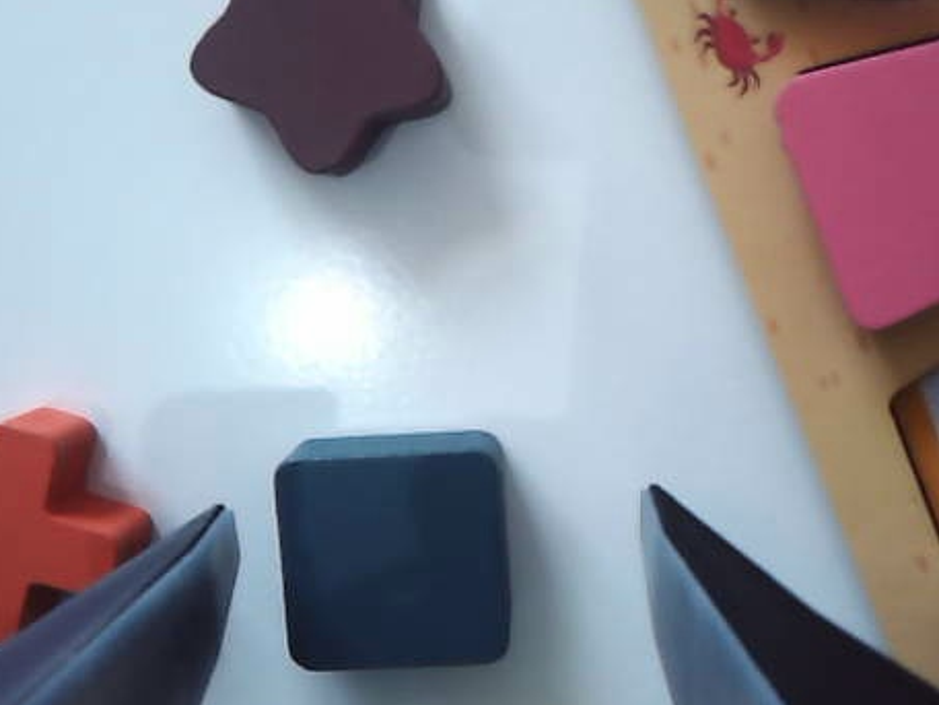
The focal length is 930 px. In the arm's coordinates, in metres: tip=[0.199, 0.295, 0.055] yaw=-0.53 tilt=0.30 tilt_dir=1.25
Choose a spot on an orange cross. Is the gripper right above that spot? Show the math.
Orange cross: at (19, 520)
Where the gripper would land: (435, 522)
Error right in the picture ≈ -0.060 m
Error up in the picture ≈ -0.005 m
Picture right, in the arm's axes = (cos(yaw), sin(yaw)) = (cos(-0.53), sin(-0.53)) = (0.863, -0.506)
Picture up, in the arm's axes = (-sin(yaw), cos(yaw)) = (0.506, 0.863)
Move = error right * picture right + error up * picture up = -0.060 * (0.863, -0.506) + (-0.005) * (0.506, 0.863) = (-0.054, 0.026) m
Goal = tip + move = (0.199, 0.295) + (-0.054, 0.026) = (0.145, 0.321) m
Distance to move = sqrt((-0.054)^2 + 0.026^2) = 0.060 m
Lined up (within 0.02 m)? 0.060 >= 0.02, so no
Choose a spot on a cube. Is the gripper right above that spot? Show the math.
Cube: at (394, 547)
Where the gripper would land: (435, 522)
Error right in the picture ≈ -0.005 m
Error up in the picture ≈ -0.003 m
Picture right, in the arm's axes = (cos(yaw), sin(yaw)) = (cos(-0.53), sin(-0.53)) = (0.863, -0.506)
Picture up, in the arm's axes = (-sin(yaw), cos(yaw)) = (0.506, 0.863)
Move = error right * picture right + error up * picture up = -0.005 * (0.863, -0.506) + (-0.003) * (0.506, 0.863) = (-0.006, 0.000) m
Goal = tip + move = (0.199, 0.295) + (-0.006, 0.000) = (0.193, 0.295) m
Distance to move = sqrt((-0.006)^2 + 0.000^2) = 0.006 m
Lined up (within 0.02 m)? 0.006 < 0.02, so yes
